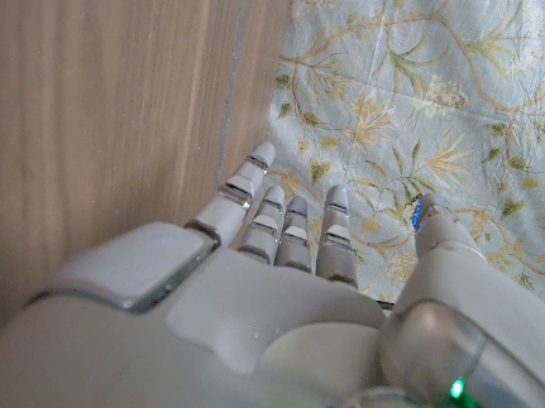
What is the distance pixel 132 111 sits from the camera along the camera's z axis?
6.42 inches

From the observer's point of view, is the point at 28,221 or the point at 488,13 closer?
the point at 28,221

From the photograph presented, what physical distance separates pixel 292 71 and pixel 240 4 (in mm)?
270

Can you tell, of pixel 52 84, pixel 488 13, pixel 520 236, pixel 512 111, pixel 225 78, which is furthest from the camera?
pixel 520 236

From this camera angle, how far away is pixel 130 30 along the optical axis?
0.486ft

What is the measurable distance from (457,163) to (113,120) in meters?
0.602

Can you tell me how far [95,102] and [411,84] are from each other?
0.532 metres

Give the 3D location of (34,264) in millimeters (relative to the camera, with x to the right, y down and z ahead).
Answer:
(-92, 22, 129)

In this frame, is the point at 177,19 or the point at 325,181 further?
the point at 325,181

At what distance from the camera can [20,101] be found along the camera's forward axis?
108mm

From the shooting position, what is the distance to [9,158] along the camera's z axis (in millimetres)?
109

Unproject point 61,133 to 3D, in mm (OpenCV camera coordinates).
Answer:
(-81, -26, 126)

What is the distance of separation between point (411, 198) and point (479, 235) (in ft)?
0.619

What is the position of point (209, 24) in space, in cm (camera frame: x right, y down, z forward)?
(-4.6, -12.7, 22.6)

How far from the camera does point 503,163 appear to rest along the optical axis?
51.3 centimetres

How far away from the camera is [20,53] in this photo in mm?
105

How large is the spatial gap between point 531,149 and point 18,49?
72.2cm

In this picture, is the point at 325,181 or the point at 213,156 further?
the point at 325,181

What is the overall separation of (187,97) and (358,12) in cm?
42.1

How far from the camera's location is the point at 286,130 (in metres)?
0.565

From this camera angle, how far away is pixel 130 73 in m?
0.155

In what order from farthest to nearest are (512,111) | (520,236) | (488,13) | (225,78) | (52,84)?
1. (520,236)
2. (512,111)
3. (488,13)
4. (225,78)
5. (52,84)

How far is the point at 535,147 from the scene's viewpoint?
491mm
